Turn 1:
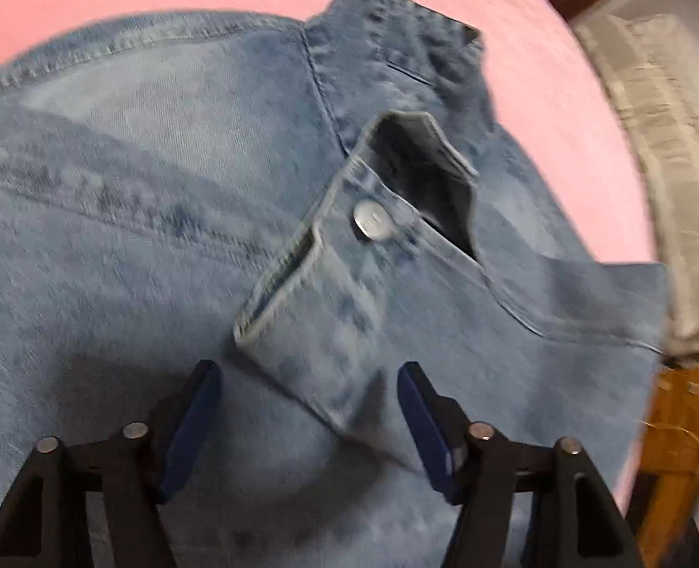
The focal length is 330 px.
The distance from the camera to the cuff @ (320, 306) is 0.128 metres.
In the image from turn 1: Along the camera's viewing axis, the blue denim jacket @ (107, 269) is 0.102 metres out.
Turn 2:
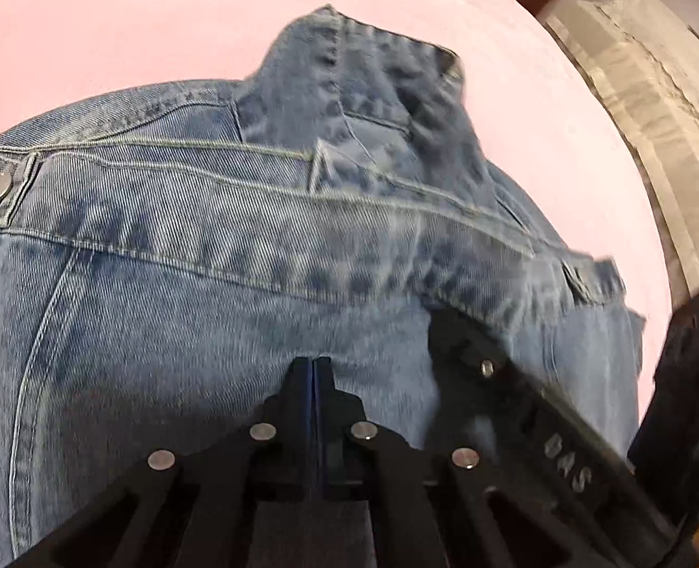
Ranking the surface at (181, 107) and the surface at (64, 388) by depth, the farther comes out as the surface at (181, 107).
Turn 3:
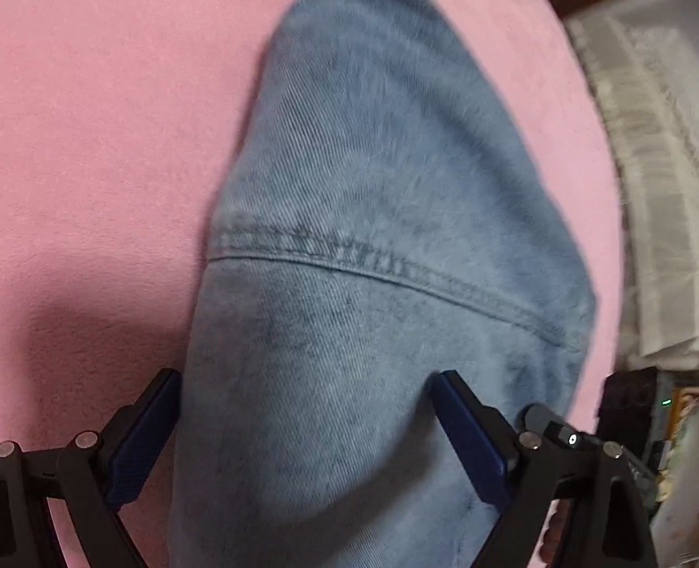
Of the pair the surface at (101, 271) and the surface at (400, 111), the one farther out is the surface at (400, 111).
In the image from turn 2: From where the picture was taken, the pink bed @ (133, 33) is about 0.116 metres away.
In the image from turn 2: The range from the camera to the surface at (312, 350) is 0.122 metres.
